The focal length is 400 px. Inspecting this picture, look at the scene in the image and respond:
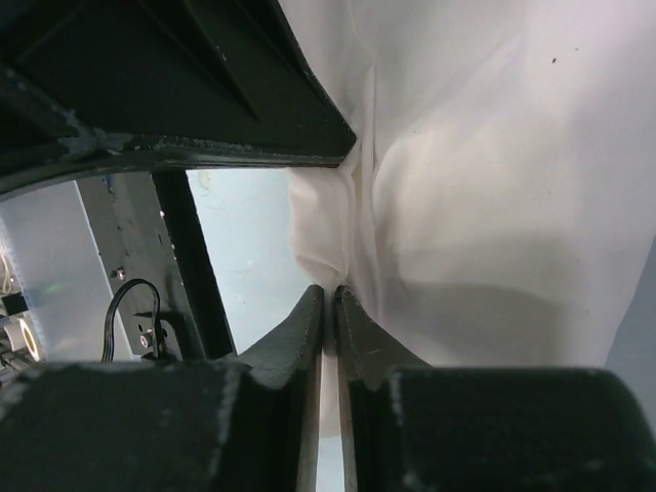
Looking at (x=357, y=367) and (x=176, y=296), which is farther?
(x=176, y=296)

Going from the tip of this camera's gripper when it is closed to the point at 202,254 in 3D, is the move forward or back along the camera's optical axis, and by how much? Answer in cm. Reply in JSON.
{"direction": "forward", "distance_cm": 10.6}

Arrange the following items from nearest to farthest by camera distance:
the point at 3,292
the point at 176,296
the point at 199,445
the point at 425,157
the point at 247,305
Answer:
the point at 199,445
the point at 425,157
the point at 247,305
the point at 176,296
the point at 3,292

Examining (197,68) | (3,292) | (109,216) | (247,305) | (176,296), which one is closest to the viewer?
(197,68)

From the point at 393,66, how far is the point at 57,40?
0.293 feet

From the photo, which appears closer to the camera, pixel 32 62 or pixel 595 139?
pixel 32 62

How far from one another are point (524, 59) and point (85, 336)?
467mm

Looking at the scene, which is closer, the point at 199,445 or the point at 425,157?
the point at 199,445

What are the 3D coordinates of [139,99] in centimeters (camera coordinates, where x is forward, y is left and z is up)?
(7.9, 3.8, 2.9)

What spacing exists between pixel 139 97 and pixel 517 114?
0.304 ft

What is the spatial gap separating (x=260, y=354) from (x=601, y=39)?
3.99 inches

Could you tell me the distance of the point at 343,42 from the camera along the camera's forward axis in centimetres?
13.2

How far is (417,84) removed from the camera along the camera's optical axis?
121mm

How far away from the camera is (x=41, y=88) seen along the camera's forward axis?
65mm

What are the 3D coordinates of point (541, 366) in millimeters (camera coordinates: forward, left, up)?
(124, -65, -37)

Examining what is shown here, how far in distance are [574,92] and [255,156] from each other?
8.0 cm

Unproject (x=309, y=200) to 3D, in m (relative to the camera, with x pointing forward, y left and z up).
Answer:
(0.142, 0.008, 0.017)

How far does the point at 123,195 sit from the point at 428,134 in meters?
0.22

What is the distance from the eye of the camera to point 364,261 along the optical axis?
0.475ft

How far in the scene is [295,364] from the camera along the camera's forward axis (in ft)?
0.26

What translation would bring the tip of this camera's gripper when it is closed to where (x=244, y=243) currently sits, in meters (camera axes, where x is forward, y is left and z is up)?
(0.049, 0.042, 0.019)

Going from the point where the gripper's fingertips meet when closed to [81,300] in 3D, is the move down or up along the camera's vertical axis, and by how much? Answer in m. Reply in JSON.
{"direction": "down", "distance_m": 0.035}

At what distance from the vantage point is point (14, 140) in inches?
2.56

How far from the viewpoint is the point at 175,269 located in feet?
0.82

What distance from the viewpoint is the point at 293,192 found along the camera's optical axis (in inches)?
5.75

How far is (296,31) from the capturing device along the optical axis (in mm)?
138

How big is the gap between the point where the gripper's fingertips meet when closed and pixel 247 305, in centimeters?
7.7
